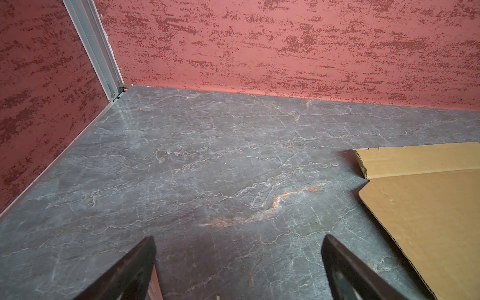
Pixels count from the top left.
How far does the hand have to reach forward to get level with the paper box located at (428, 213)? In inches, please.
It's 4.0 in.

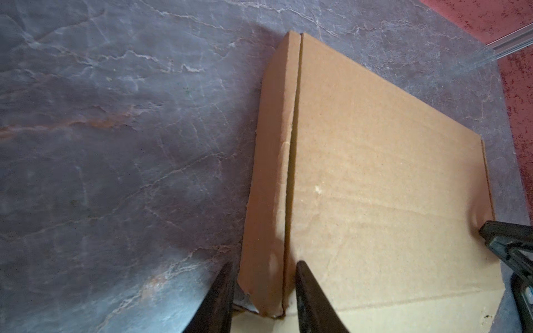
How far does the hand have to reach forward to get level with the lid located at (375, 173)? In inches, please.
It's 2.3 in.

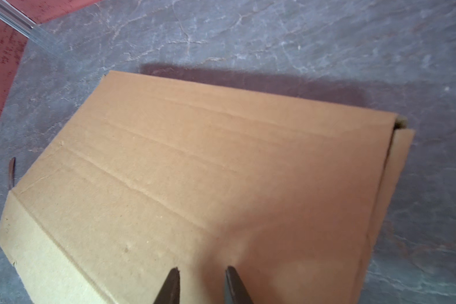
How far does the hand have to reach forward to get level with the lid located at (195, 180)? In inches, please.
It's 1.9 in.

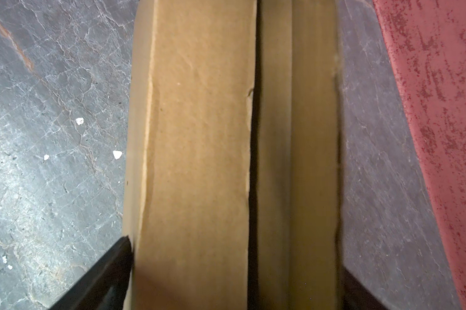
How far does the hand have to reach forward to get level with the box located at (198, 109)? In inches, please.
It's 0.6 in.

